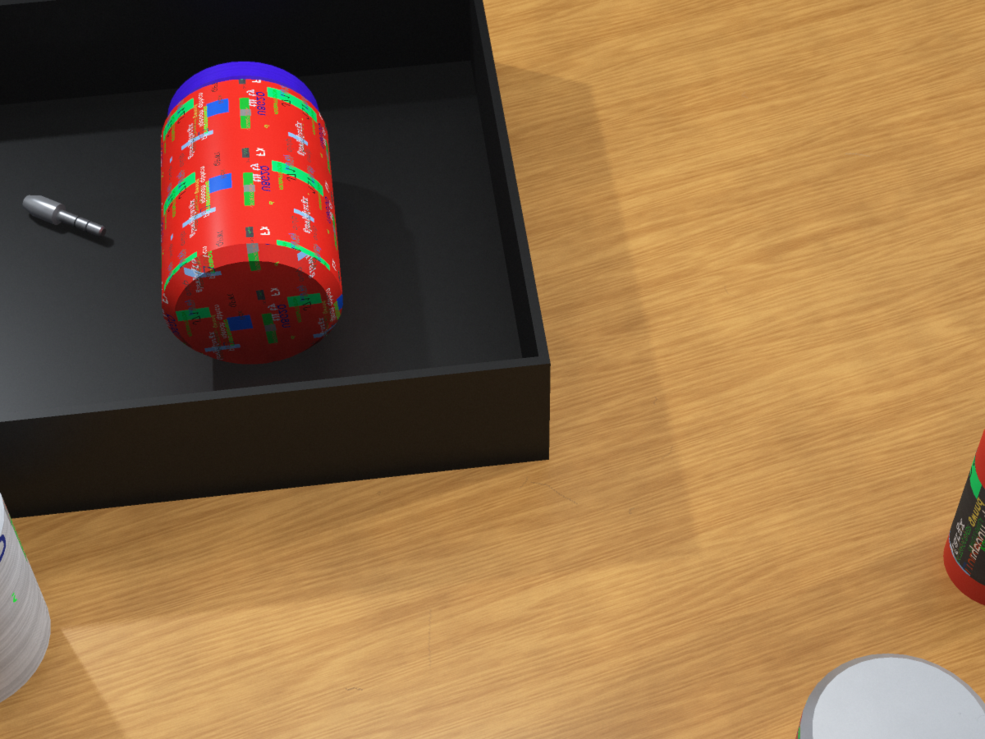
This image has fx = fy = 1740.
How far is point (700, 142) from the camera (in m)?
0.997
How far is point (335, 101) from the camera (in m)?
1.019
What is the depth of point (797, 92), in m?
1.022
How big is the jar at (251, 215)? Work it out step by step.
Real span ≈ 16.1 cm
Edges: (249, 61), (253, 363)
Apparent span = √((253 - 249)² + (363 - 61)²) = 302 px
